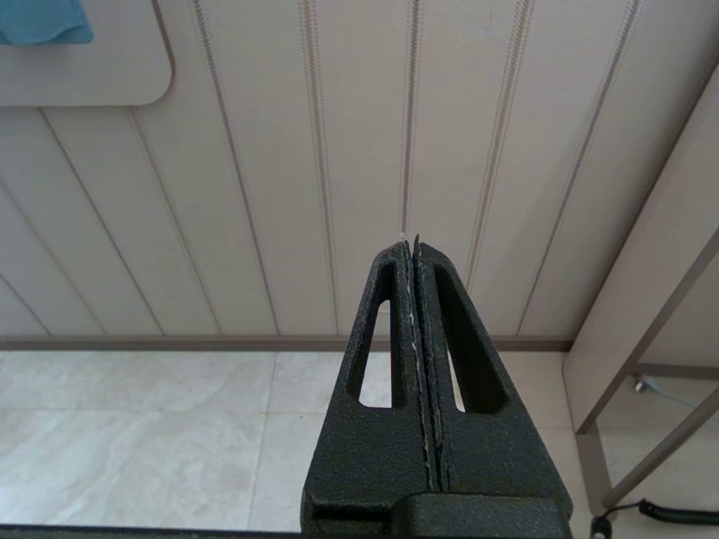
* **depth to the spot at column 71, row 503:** 0.817 m
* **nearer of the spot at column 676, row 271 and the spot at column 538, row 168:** the spot at column 676, row 271
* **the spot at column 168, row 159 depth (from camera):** 0.678 m
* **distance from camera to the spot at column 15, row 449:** 0.890 m
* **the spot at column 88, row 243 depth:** 0.802 m
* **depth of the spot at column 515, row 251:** 0.793 m
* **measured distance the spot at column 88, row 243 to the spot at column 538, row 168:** 0.705 m
